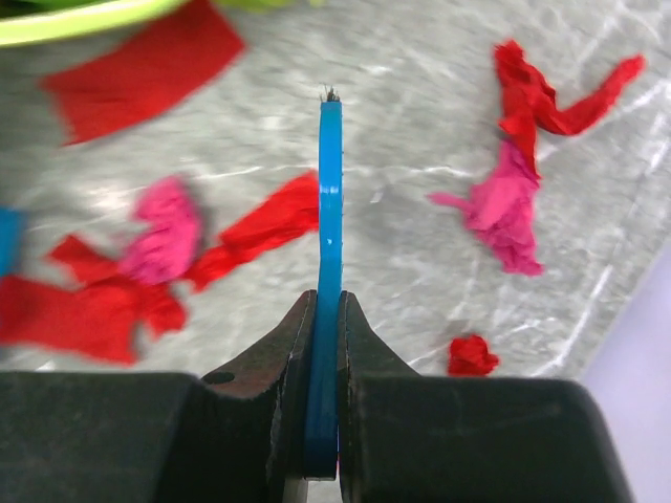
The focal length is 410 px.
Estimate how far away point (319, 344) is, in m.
0.107
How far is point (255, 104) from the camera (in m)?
0.261
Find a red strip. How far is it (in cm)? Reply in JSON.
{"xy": [120, 89], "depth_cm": 24.3}
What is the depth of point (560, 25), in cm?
28.3
